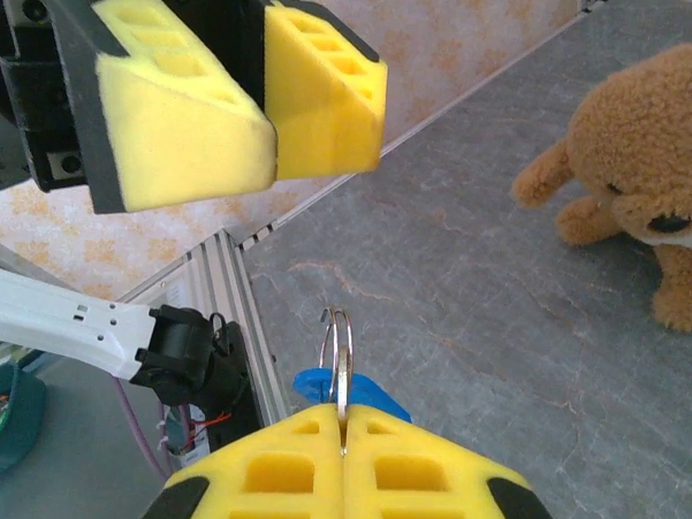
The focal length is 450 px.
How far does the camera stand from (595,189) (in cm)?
31.6

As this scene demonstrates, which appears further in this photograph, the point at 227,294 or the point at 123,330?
the point at 227,294

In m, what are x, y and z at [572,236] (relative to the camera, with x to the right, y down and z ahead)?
(0.227, -0.023, 0.447)

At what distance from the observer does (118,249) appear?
0.735m

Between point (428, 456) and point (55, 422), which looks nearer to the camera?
point (428, 456)

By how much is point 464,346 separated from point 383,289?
127mm

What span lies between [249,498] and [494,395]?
39.4 centimetres

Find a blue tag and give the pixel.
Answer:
(354, 391)

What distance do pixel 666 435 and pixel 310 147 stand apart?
0.363 m

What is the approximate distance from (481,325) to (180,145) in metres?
0.413

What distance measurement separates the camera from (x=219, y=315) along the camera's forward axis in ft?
1.953

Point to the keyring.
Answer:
[339,337]

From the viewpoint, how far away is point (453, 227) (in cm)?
54.9

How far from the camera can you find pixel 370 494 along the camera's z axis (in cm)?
6.1

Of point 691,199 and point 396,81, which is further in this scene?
point 396,81

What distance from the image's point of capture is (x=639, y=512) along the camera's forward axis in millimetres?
320

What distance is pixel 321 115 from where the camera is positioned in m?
0.131

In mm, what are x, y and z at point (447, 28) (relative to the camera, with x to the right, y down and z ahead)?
(157, -358, 691)

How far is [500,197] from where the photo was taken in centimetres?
54.2
